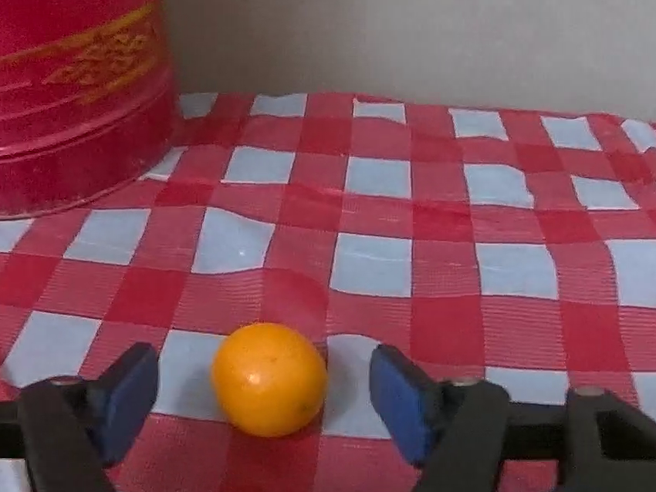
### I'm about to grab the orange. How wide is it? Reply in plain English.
Just about 0.030 metres.

